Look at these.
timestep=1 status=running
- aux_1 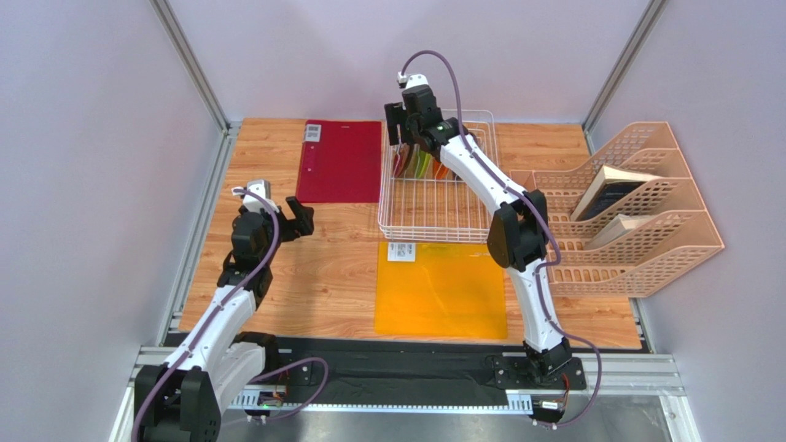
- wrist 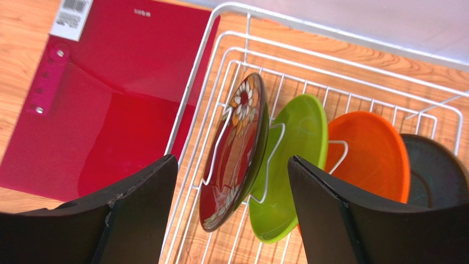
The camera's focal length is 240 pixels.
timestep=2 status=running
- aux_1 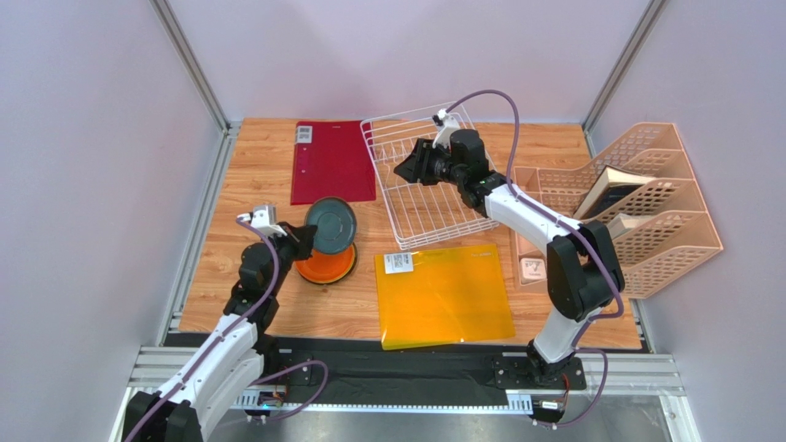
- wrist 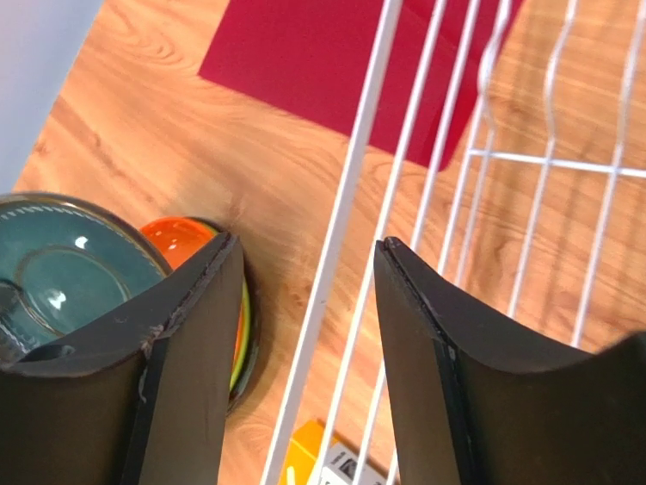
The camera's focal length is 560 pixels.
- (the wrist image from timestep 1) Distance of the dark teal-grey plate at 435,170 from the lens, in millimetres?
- Its depth is about 206 millimetres.
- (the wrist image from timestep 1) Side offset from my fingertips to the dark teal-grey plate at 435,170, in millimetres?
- Should be 180 millimetres to the right.
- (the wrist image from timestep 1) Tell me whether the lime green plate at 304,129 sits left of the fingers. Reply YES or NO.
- NO
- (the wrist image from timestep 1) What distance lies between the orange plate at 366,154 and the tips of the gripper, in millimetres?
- Roughly 137 millimetres.
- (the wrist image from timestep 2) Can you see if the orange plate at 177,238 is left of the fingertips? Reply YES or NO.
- YES
